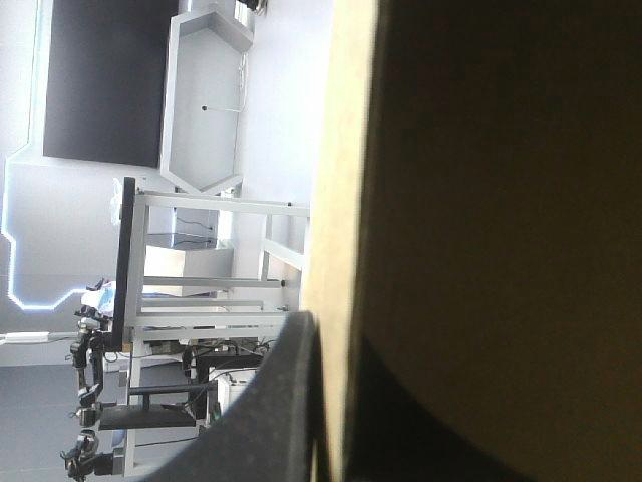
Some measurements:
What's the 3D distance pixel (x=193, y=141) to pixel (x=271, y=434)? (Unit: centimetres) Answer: 352.1
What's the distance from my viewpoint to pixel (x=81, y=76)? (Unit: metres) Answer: 3.271
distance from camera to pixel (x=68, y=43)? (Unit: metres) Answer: 3.219
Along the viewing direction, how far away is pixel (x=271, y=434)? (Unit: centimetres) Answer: 6.9
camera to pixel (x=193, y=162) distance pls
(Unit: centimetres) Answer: 344.6
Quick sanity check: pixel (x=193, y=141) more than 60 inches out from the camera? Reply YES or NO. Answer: YES
